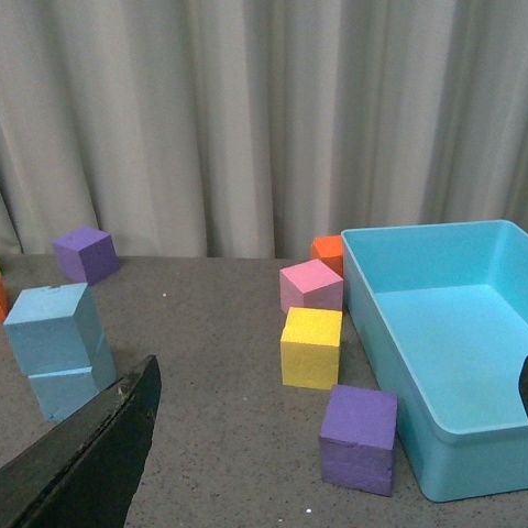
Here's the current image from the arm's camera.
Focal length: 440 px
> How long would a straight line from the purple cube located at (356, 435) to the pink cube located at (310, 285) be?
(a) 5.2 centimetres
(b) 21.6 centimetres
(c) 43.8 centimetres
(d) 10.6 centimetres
b
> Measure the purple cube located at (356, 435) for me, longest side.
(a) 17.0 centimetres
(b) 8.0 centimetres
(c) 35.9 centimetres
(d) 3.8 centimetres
b
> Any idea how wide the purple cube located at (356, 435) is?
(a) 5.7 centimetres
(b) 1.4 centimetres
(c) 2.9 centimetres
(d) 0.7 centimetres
a
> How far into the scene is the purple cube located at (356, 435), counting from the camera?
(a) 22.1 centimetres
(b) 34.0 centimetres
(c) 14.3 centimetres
b
